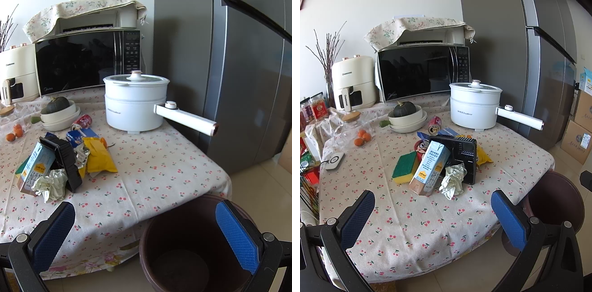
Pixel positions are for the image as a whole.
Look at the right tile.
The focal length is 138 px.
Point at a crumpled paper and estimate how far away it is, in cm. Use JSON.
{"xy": [454, 179], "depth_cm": 28.6}
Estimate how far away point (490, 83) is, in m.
0.721
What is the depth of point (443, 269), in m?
0.372
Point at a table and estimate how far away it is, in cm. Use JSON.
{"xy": [438, 224], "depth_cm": 24.9}
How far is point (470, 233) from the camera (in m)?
0.235
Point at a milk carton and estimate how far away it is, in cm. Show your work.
Location: (430, 167)
Edges: (417, 194), (442, 144)
Size in pixels = √((442 - 417)² + (194 - 144)²) = 56 px
Real size ≈ 11.8 cm
Depth = focal length × real size / size in pixels = 138 × 11.8 / 56 = 29.1 cm
